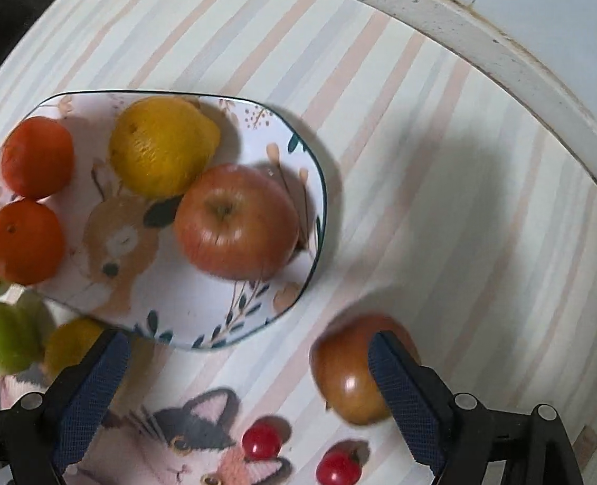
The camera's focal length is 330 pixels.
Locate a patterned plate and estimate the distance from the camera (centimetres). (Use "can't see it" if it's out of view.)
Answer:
<197, 318>, 19.0 centimeters
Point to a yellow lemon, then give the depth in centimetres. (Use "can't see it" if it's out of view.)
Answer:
<162, 145>, 15.2 centimeters
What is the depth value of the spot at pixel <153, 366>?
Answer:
I'd say 20.2 centimeters.
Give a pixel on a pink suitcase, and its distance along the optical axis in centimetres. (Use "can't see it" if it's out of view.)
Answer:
can't see it
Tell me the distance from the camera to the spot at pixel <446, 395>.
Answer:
Around 7.8 centimeters.
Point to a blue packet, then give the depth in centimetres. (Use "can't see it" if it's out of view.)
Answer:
can't see it
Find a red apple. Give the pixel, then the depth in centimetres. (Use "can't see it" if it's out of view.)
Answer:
<236, 220>, 14.2 centimeters
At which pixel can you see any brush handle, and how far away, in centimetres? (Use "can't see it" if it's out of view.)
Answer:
can't see it
